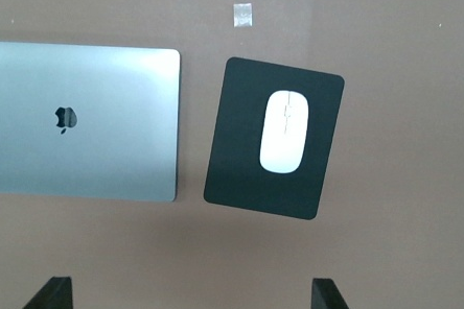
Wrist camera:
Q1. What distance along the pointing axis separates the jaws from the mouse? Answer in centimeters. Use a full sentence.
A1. Projected onto the approach axis, the distance from the fingertips to the mouse comes to 40.3 centimeters.

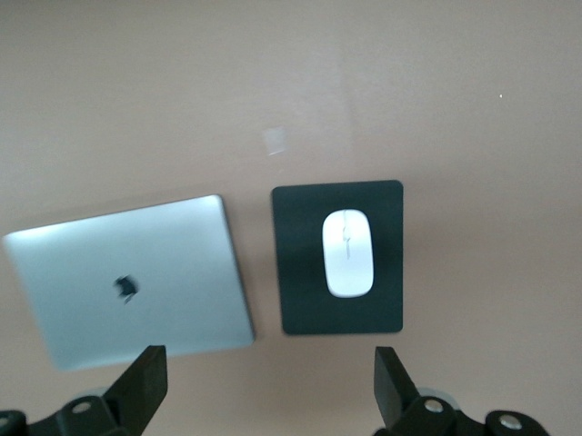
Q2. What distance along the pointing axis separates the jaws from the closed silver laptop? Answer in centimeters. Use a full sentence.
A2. Projected onto the approach axis, the distance from the fingertips to the closed silver laptop comes to 30.3 centimeters.

